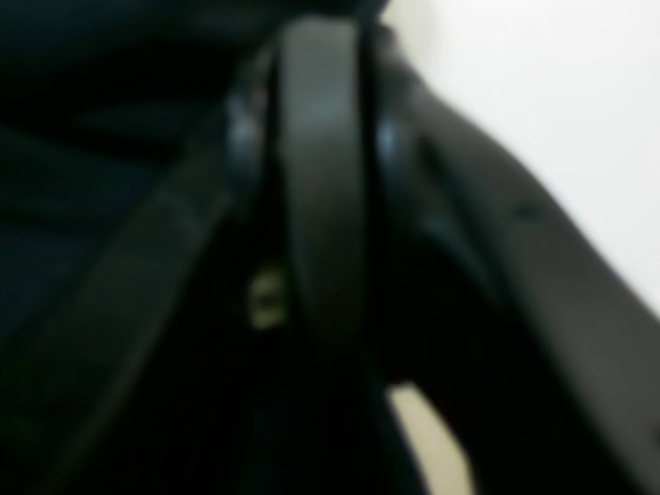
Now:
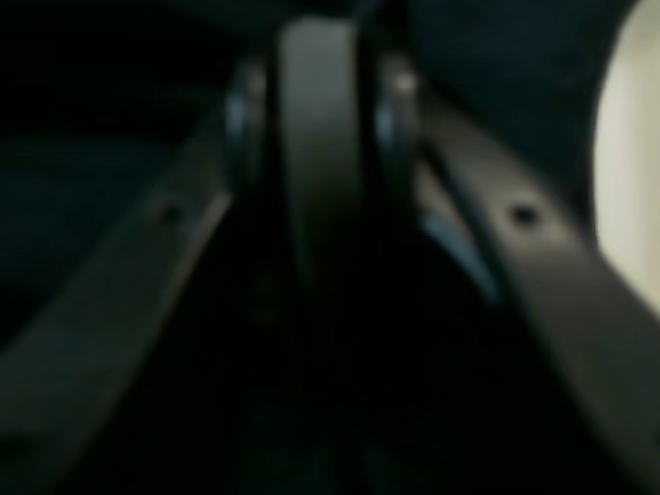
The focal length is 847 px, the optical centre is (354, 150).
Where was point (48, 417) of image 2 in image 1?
on the gripper
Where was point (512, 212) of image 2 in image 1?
on the gripper
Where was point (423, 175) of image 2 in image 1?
on the gripper
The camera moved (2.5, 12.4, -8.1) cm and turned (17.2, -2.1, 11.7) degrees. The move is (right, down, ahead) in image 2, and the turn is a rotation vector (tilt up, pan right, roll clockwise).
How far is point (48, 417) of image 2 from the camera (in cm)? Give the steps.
Same point in image 1: it moves with the camera, so can't triangulate
Depth by eye ≈ 6.0 cm
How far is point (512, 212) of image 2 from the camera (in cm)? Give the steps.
Same point in image 1: it moves with the camera, so can't triangulate
Depth by eye ≈ 8.4 cm
